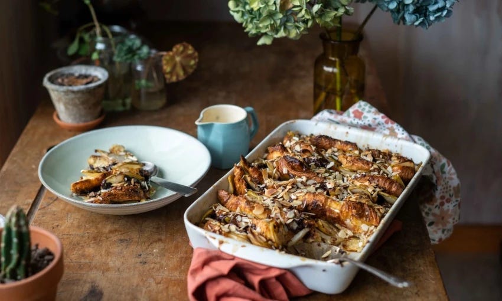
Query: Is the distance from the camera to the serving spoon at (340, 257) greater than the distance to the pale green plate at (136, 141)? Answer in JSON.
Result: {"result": false}
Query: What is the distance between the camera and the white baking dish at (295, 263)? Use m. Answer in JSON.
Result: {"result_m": 0.99}
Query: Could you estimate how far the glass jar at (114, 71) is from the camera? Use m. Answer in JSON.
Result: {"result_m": 1.47}
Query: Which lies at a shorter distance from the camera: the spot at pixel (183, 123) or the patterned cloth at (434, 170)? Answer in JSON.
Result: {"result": "patterned cloth at (434, 170)"}
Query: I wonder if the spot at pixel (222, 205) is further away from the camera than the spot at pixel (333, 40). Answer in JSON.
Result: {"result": false}
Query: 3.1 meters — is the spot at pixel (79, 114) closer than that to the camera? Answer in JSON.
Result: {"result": true}
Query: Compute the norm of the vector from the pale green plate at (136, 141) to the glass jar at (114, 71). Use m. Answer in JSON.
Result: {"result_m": 0.20}
